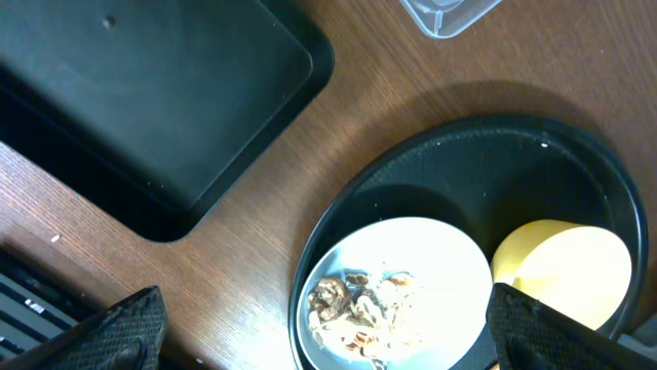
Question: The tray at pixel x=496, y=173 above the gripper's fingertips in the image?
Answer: yes

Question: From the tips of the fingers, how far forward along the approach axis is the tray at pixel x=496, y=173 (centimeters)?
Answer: 20.8 cm

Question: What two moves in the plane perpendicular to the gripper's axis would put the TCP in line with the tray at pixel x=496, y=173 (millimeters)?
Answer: 153 mm to the right / 51 mm down

